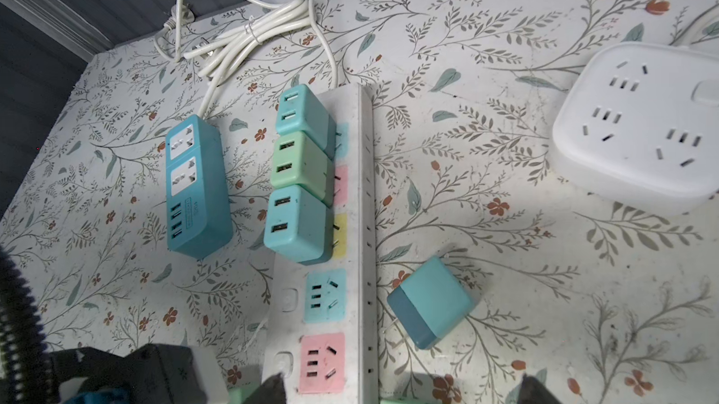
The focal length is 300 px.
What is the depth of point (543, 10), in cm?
28.0
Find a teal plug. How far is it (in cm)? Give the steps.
Location: (430, 300)
Edge pixels: (403, 325), (458, 280)
Size in the image = √((458 - 403)² + (325 - 280)²) = 71 px
True size ≈ 4.5 cm
Distance from the camera = focal length · true size / size in the image = 300 · 4.5 / 71 = 19.0 cm
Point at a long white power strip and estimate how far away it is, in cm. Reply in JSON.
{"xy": [359, 191], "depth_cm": 24.2}
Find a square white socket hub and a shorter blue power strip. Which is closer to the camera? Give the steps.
Square white socket hub: pixel (658, 120), depth ≈ 18.5 cm
Shorter blue power strip: pixel (198, 186), depth ≈ 30.7 cm
Comparison: 18.5 < 30.7
Closer to the camera: square white socket hub
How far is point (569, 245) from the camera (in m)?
0.206
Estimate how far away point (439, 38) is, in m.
0.312
